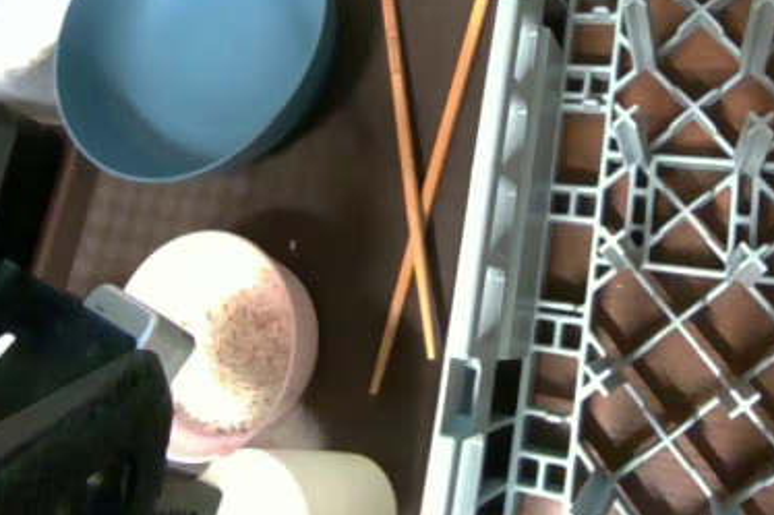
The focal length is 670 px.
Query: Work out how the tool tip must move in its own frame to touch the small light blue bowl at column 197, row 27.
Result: Left: 199 millimeters, down: 39 millimeters, forward: 392 millimeters
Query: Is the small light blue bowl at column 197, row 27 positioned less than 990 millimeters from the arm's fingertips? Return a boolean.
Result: True
